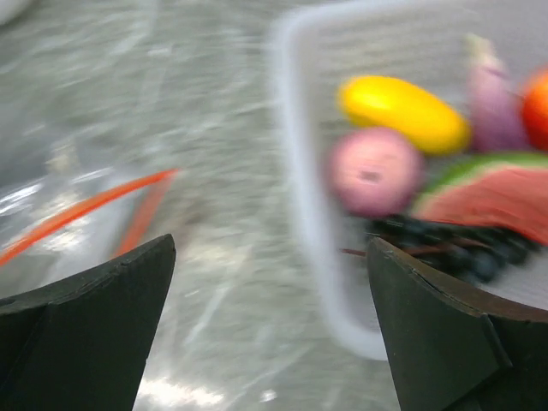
| the yellow fruit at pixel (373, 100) left or right of hand | Right |
| distance from fingertips to the watermelon slice | 8 inches |
| forward end effector travel left to the yellow fruit | 7 inches |
